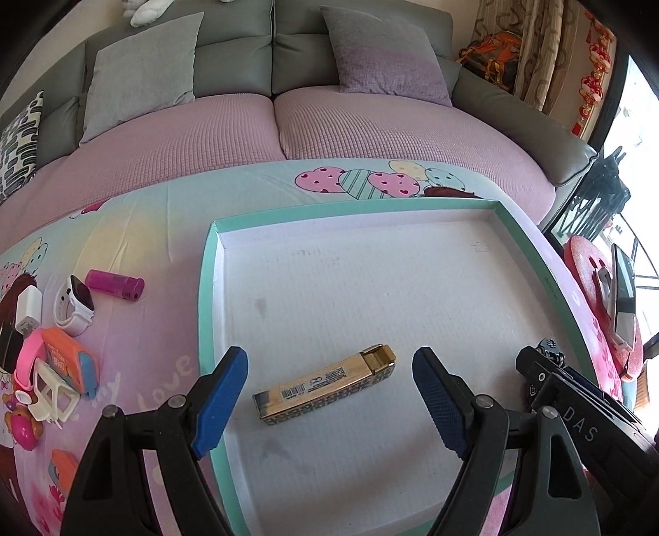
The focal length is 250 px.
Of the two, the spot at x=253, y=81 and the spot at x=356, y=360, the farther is the spot at x=253, y=81.
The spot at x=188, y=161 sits 31 centimetres from the camera.
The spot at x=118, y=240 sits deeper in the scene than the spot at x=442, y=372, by 11 centimetres.
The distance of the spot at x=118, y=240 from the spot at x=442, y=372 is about 30 centimetres.
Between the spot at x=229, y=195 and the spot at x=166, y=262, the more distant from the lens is the spot at x=229, y=195.
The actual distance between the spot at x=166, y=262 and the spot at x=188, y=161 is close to 22 centimetres.
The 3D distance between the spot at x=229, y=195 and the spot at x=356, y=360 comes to 21 centimetres.
